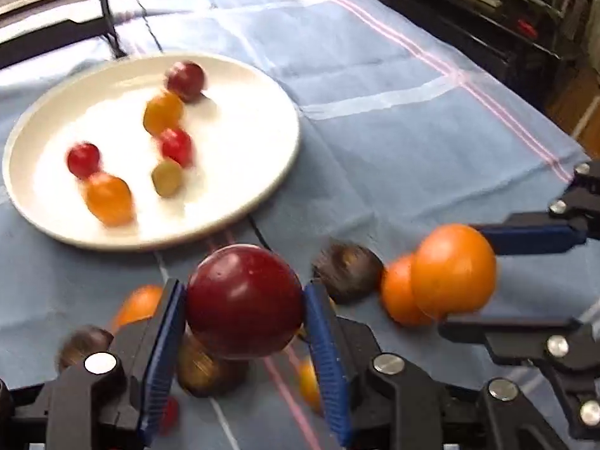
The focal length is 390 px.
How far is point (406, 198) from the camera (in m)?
0.298
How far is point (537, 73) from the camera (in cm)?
83.5
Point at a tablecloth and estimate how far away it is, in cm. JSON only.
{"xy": [376, 107], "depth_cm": 38.7}
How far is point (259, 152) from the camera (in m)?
0.324
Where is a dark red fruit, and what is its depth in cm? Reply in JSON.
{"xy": [244, 301], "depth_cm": 10.6}
